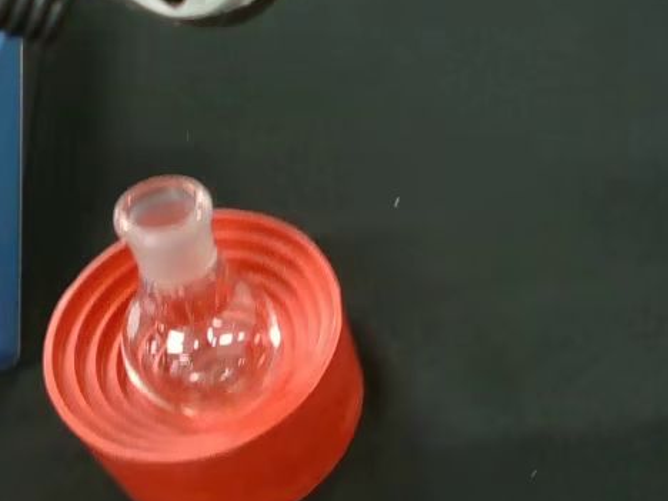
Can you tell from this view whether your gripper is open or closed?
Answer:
No, it can't be determined
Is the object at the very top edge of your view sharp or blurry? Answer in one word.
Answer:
Blurry
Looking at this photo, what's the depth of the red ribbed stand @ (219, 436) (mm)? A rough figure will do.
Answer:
Around 248 mm
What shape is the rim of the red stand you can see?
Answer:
The rim of the red stand is round.
